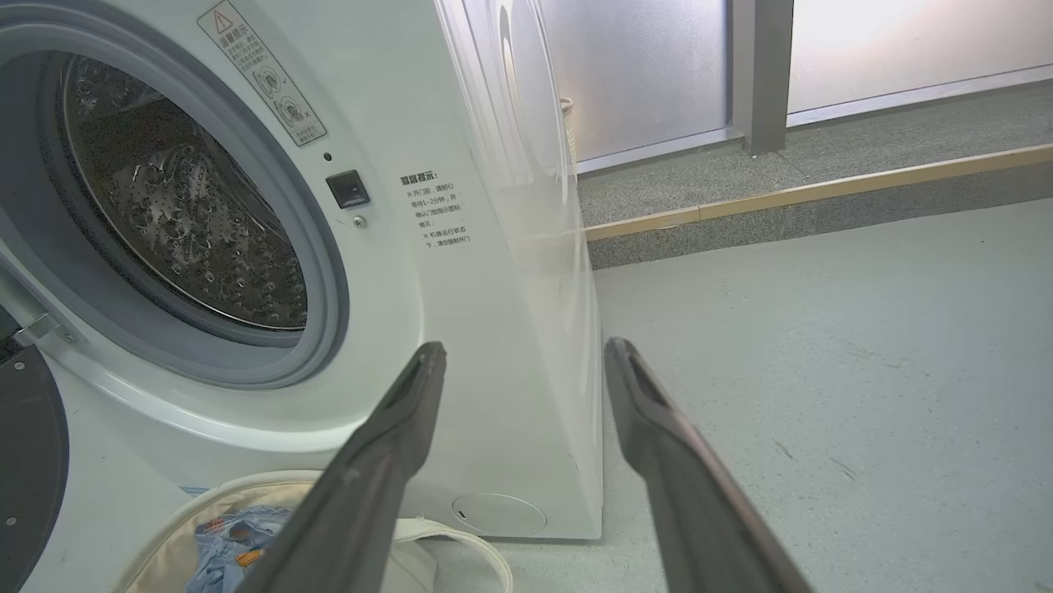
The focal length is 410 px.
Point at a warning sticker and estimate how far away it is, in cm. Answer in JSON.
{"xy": [437, 204], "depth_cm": 23.5}
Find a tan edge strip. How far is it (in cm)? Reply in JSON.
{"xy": [678, 215], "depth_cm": 89.7}
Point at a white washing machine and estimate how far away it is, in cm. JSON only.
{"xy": [290, 194], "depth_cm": 26.2}
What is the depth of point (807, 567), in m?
0.41
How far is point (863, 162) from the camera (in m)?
0.85
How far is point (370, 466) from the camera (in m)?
0.07
